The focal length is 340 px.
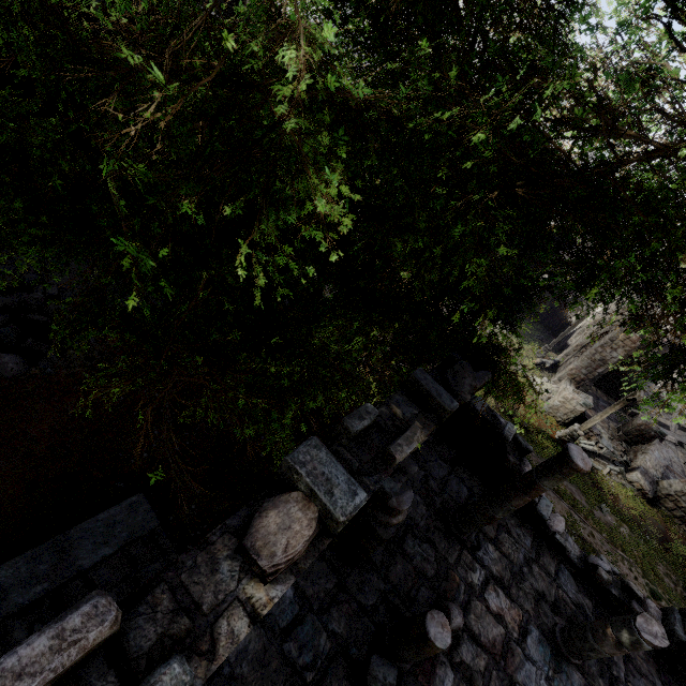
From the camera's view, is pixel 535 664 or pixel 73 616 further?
pixel 535 664

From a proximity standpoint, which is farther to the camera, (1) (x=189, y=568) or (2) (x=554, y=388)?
(2) (x=554, y=388)

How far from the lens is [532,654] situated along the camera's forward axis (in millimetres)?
7875

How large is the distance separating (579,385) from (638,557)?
1095 centimetres

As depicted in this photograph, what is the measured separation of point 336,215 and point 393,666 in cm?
786

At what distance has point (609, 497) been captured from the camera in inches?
674

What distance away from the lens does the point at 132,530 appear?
6.28 metres

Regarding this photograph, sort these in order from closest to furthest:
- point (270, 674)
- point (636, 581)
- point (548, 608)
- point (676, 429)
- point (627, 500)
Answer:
point (270, 674)
point (548, 608)
point (636, 581)
point (627, 500)
point (676, 429)

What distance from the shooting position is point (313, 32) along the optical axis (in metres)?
2.21

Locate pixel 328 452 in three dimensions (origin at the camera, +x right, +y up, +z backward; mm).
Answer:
(-144, -1095, -3420)

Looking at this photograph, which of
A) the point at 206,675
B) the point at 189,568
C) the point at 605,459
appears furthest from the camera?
the point at 605,459

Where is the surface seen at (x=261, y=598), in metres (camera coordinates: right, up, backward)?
(-0.61, -1.89, -2.54)

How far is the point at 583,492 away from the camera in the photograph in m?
16.3

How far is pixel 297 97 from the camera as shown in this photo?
2.00m

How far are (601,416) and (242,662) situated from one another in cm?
1895

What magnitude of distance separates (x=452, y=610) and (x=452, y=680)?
1113mm

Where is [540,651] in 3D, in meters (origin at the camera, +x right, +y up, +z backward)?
(4.62, -7.20, -8.02)

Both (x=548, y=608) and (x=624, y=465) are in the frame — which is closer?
(x=548, y=608)

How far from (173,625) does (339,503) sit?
141 centimetres

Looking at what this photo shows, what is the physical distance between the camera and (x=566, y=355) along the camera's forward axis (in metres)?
27.7

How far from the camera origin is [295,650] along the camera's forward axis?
603 cm

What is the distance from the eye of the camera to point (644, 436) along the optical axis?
21.6 meters

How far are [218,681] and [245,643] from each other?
22.9 inches
